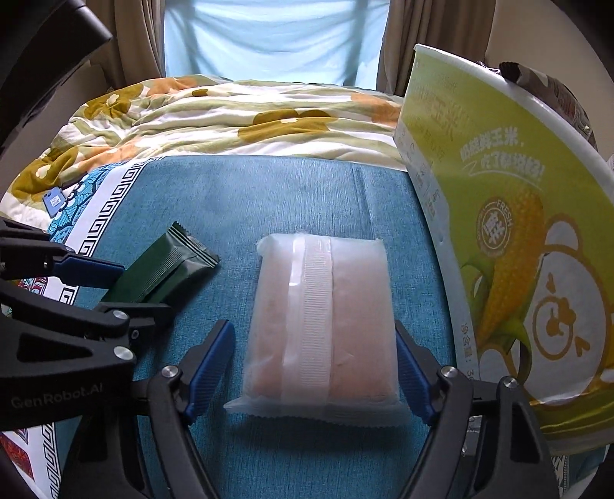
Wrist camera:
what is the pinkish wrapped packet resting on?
it's lying on a blue cloth surface.

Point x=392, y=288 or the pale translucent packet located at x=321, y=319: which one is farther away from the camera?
Point x=392, y=288.

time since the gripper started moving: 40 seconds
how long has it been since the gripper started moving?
40 seconds

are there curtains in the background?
yes, there are brown curtains on either side of the window area.

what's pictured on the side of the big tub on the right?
it has a corn cob and a white cartoon animal printed on it.

